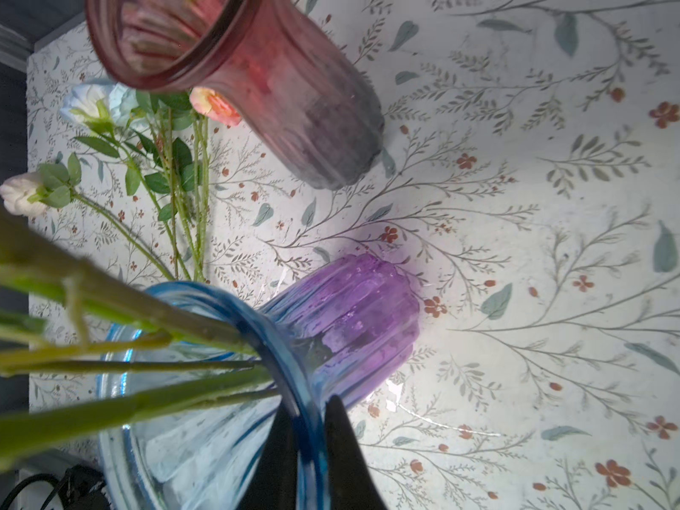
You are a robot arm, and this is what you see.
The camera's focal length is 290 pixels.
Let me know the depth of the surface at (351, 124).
I'd estimate 0.22 metres.
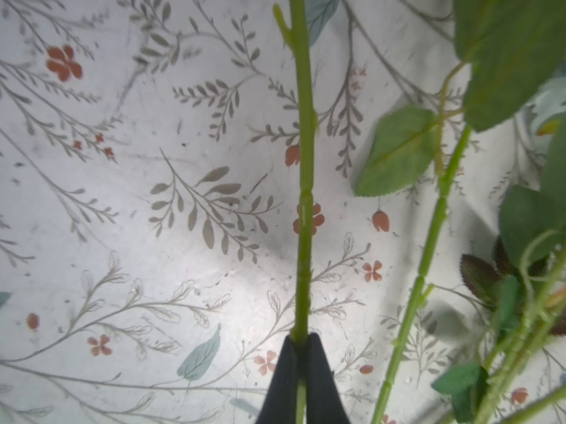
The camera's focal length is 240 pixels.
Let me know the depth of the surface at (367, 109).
I'd estimate 0.12 metres.
